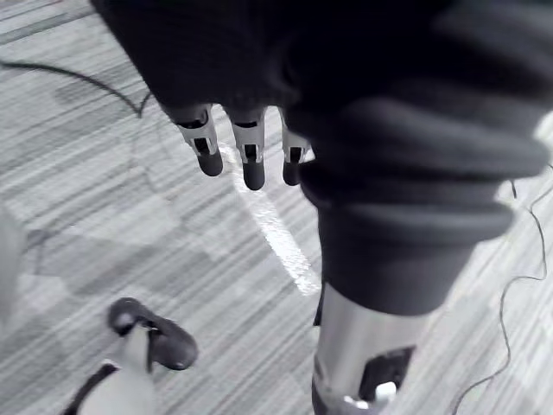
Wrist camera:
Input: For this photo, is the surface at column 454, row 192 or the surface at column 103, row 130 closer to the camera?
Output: the surface at column 454, row 192
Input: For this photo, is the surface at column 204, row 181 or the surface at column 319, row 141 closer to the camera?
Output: the surface at column 319, row 141
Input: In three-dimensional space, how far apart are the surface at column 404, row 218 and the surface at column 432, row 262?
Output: 2.1 cm
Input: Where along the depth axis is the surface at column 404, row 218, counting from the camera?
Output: 7.3 cm
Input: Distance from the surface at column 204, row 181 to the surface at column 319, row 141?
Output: 54.5 cm
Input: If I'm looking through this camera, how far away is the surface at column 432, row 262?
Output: 8.2 cm
